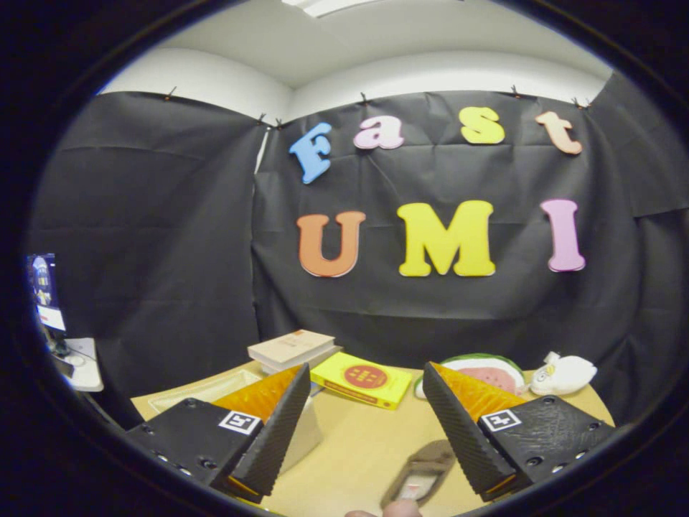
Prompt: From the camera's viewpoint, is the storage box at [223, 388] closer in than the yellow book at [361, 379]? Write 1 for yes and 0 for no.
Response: 1

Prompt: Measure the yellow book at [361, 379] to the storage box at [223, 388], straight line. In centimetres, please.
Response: approx. 37.3 cm

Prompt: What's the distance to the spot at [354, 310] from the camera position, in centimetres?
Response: approx. 93.2 cm

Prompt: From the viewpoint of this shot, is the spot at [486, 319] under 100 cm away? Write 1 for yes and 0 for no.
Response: 1

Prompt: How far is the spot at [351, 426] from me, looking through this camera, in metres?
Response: approx. 0.400 m

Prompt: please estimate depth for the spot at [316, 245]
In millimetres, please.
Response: approx. 1039 mm

